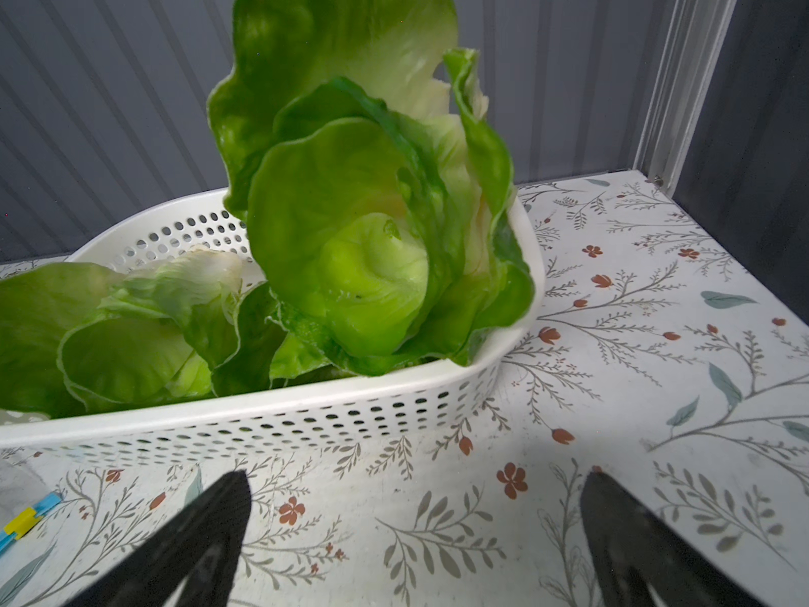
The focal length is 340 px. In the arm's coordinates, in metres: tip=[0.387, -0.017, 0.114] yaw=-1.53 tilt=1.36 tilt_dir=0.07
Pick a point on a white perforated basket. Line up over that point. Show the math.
White perforated basket: pixel (315, 421)
Spot straight below the gripper: (450, 596)
Gap right in the picture ≈ -0.062 m
Gap up in the picture ≈ 0.057 m
Picture right, in the arm's axes = (cos(yaw), sin(yaw)) = (cos(-1.53), sin(-1.53)) = (0.041, -0.999)
Picture up, in the arm's axes = (-sin(yaw), cos(yaw)) = (0.999, 0.041)
Move = gap right × picture right + gap up × picture up = -0.062 × (0.041, -0.999) + 0.057 × (0.999, 0.041) = (0.054, 0.064) m
Goal = tip + move = (0.387, -0.017) + (0.054, 0.064) = (0.441, 0.047) m
Length of the move = √(0.054² + 0.064²) = 0.084 m
Lined up before the move (within 0.02 m)? 0.084 ≥ 0.02, so no
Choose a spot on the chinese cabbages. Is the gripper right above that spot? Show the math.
Chinese cabbages: pixel (357, 252)
Spot straight below the gripper: (450, 596)
Gap right in the picture ≈ -0.026 m
Gap up in the picture ≈ 0.088 m
Picture right, in the arm's axes = (cos(yaw), sin(yaw)) = (cos(-1.53), sin(-1.53)) = (0.041, -0.999)
Picture up, in the arm's axes = (-sin(yaw), cos(yaw)) = (0.999, 0.041)
Move = gap right × picture right + gap up × picture up = -0.026 × (0.041, -0.999) + 0.088 × (0.999, 0.041) = (0.087, 0.030) m
Goal = tip + move = (0.387, -0.017) + (0.087, 0.030) = (0.474, 0.013) m
Length of the move = √(0.087² + 0.030²) = 0.092 m
Lined up (within 0.02 m)? 0.092 ≥ 0.02, so no
